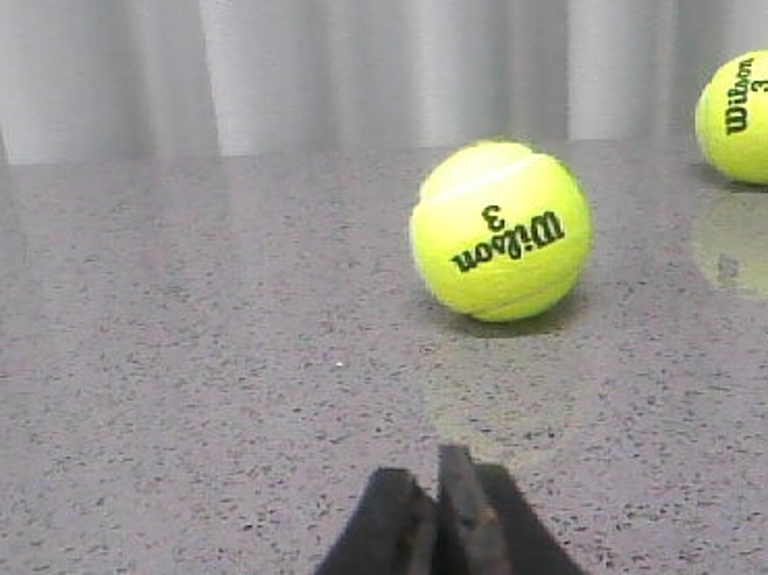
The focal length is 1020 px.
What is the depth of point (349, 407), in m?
0.337
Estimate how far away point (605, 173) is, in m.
0.581
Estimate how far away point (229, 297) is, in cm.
43.5
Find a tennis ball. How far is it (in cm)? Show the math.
Pixel: (499, 233)
Opposite edges: (409, 232), (592, 232)
Apparent size = 592 - 409 = 183 px
Real size: about 6.7 cm
Distance from the camera = focal length * real size / apparent size = 1020 * 6.7 / 183 = 37.3 cm
